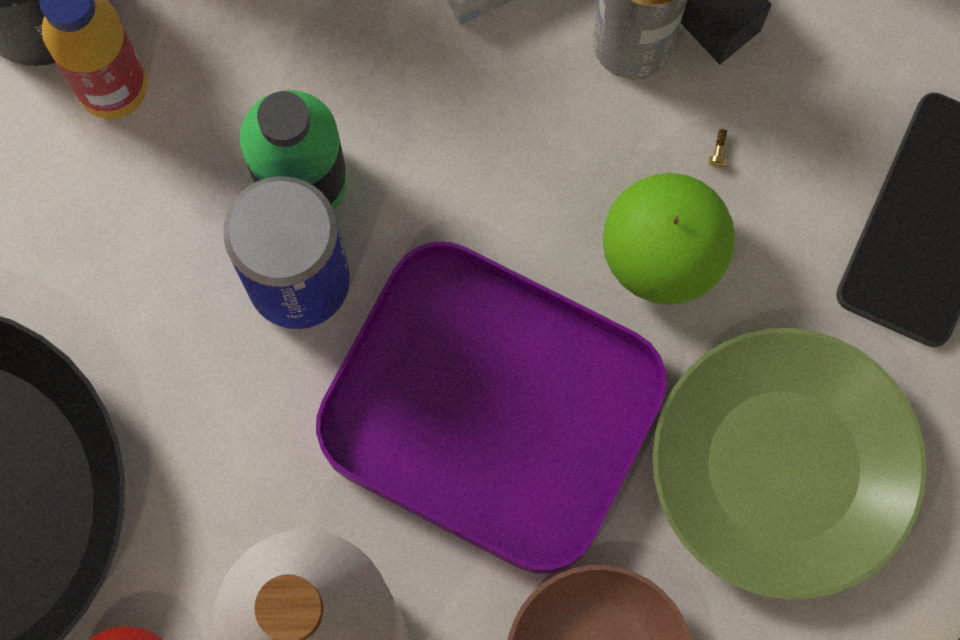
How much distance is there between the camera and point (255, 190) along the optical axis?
1078mm

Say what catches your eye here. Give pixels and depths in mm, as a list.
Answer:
- tray [491,406]: 1171 mm

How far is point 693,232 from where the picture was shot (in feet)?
3.686

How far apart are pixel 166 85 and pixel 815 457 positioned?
19.01 inches

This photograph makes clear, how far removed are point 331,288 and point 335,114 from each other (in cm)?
14.6

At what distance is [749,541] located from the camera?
3.772 feet

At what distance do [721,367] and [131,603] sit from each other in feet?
1.290

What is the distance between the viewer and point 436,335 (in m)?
1.181

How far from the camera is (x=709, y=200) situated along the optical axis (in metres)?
1.135

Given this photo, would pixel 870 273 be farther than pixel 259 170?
Yes

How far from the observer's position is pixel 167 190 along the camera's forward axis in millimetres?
1205

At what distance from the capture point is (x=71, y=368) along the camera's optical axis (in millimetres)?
1133

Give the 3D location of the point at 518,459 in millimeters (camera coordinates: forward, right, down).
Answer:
(1164, 24, 87)

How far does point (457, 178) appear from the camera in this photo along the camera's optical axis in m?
1.208

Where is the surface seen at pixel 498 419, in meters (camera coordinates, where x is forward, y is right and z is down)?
(1.170, 0.012, 0.063)

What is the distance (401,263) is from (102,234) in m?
0.197
